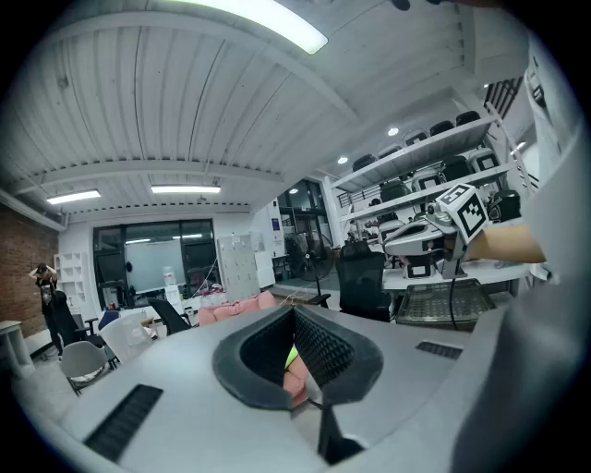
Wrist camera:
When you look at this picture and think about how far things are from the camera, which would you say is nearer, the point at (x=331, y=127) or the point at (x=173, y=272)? The point at (x=331, y=127)
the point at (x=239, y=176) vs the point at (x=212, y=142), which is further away The point at (x=239, y=176)
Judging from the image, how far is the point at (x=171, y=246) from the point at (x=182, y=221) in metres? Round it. Approximately 0.8 metres
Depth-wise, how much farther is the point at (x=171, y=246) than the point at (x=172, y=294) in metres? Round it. Approximately 0.6 metres
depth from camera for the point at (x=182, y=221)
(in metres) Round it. Approximately 3.4 metres
